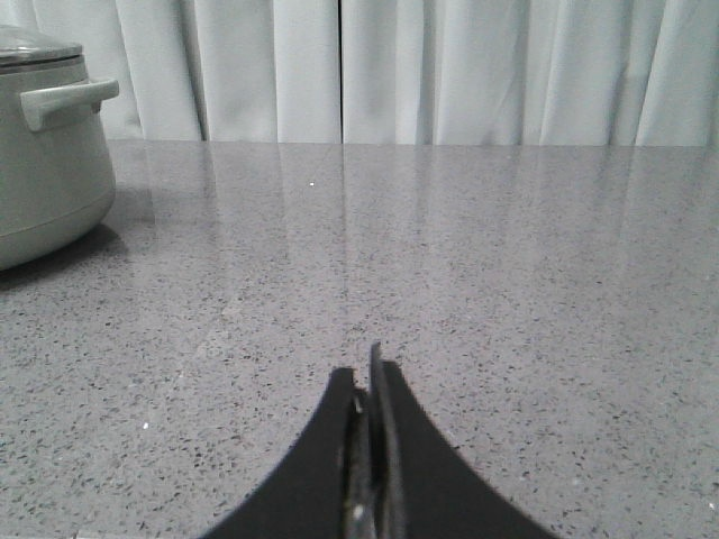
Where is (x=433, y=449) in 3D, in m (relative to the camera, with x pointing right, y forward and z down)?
(0.011, 0.081, 0.028)

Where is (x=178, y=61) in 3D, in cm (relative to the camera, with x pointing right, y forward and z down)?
(-23.7, 74.5, -26.1)

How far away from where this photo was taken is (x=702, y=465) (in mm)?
221

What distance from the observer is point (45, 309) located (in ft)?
1.131

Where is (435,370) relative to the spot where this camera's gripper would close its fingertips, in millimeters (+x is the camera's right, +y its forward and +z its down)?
(37, 164, 26)

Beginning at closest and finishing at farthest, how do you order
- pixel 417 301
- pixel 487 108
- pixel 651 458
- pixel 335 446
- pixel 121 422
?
pixel 335 446, pixel 651 458, pixel 121 422, pixel 417 301, pixel 487 108

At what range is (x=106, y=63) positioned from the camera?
0.757m

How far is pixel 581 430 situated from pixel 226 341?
0.184 meters

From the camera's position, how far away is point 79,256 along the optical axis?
0.417 meters

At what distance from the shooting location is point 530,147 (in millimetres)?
734

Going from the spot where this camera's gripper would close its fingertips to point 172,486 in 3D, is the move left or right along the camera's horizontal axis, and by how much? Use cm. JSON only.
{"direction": "left", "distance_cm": 7.4}

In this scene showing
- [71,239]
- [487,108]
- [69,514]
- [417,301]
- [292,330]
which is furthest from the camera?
[487,108]

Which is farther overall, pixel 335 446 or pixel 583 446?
pixel 583 446

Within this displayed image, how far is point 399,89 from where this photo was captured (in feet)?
2.420

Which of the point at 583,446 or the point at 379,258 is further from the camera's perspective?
the point at 379,258

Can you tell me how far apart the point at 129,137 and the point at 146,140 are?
2.7cm

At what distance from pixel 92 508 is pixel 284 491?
17.2 centimetres

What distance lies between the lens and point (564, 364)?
0.284 m

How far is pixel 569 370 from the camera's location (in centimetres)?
28.0

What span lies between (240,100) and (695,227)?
0.568 m

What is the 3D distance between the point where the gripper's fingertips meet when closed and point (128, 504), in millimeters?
139

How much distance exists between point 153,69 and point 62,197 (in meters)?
0.429

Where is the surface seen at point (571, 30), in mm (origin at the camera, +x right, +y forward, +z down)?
(262, 678, -274)

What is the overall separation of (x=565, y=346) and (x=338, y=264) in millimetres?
166

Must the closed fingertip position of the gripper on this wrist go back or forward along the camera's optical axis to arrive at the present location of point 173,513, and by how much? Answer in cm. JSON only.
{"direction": "forward", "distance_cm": 8.7}

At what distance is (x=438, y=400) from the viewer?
0.259 metres

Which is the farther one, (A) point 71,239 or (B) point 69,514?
(A) point 71,239
